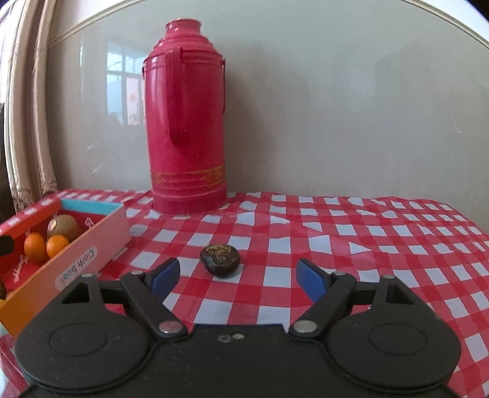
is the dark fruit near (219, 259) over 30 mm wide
yes

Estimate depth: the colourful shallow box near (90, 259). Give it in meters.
about 0.229 m

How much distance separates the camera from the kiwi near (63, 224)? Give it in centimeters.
about 28.1 cm

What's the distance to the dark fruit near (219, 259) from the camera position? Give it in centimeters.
about 24.6 cm

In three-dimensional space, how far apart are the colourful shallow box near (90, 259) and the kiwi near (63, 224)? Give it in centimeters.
about 11.6 cm

